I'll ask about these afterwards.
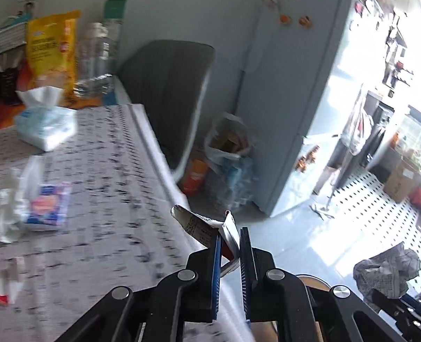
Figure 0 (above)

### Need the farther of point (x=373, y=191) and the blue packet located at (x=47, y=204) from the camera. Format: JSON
{"estimate": "point (x=373, y=191)"}

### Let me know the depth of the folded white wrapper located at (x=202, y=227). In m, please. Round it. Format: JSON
{"estimate_m": 0.12}

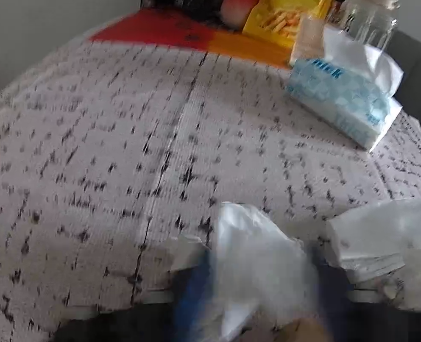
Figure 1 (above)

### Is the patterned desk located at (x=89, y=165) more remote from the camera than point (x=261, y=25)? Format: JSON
{"estimate": false}

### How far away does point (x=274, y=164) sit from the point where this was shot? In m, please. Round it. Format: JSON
{"estimate_m": 0.23}

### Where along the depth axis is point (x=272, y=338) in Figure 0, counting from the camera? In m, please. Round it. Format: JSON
{"estimate_m": 0.44}

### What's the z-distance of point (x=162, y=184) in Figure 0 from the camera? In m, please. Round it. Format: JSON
{"estimate_m": 0.31}

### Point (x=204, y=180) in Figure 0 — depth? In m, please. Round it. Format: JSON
{"estimate_m": 1.32}

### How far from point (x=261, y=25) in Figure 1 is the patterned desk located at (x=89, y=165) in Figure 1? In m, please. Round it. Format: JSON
{"estimate_m": 0.49}

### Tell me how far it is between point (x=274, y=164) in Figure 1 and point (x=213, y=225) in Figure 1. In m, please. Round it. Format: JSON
{"estimate_m": 0.09}

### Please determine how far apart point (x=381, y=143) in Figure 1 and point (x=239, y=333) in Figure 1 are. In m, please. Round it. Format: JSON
{"estimate_m": 0.31}

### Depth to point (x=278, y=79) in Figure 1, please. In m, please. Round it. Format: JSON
{"estimate_m": 0.38}

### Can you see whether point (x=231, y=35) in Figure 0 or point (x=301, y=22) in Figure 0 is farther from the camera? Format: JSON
{"estimate": "point (x=231, y=35) in Figure 0"}

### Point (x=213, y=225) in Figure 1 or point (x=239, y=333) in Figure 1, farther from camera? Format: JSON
{"estimate": "point (x=213, y=225) in Figure 1"}

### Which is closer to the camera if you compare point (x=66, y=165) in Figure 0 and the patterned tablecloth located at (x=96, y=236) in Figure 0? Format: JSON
{"estimate": "patterned tablecloth located at (x=96, y=236) in Figure 0"}

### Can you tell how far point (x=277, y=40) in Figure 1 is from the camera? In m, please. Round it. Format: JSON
{"estimate_m": 0.52}

